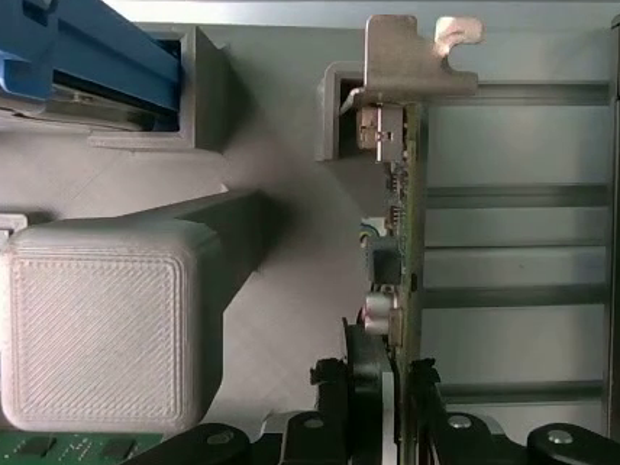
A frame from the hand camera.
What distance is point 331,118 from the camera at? Around 0.175 m.
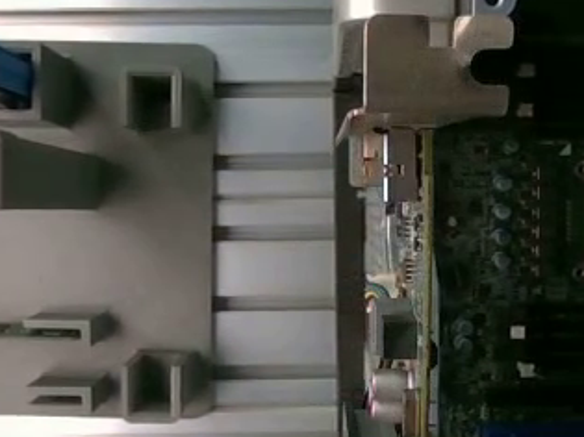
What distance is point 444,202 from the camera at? Around 0.389 m.
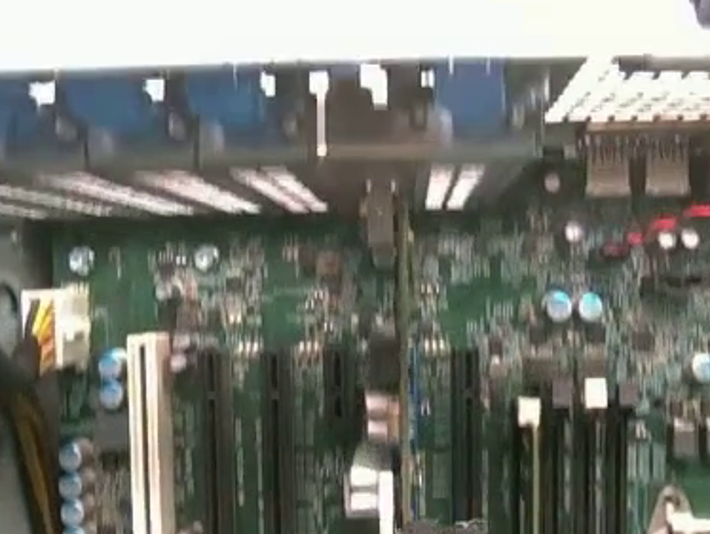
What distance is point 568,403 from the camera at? Around 0.219 m.
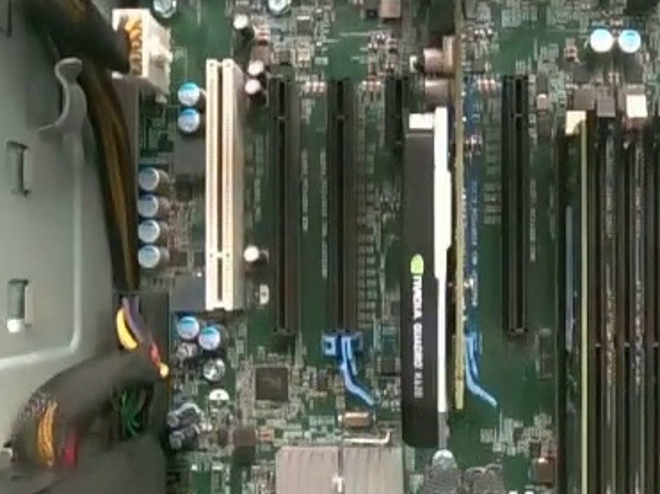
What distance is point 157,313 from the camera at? Around 0.250 m.
